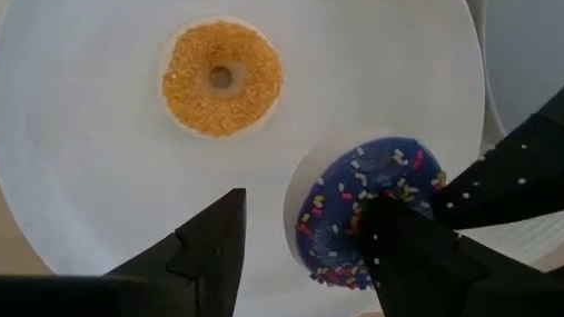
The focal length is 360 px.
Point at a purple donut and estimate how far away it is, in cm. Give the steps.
Location: (383, 176)
Endpoints: (310, 270), (421, 145)
Span in pixels = √((421 − 310)² + (270 − 145)²) = 167 px
Actual span ≈ 4.5 cm
Distance = focal length × actual span / span in pixels = 360 × 4.5 / 167 = 9.7 cm
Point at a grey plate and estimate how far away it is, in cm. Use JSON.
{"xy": [556, 26], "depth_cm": 17.7}
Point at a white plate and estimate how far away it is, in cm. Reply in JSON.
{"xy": [89, 158], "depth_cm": 14.7}
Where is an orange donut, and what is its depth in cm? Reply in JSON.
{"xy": [221, 77], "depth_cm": 13.5}
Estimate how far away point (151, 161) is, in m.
0.15
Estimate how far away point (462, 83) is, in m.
0.16
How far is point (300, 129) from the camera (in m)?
0.17
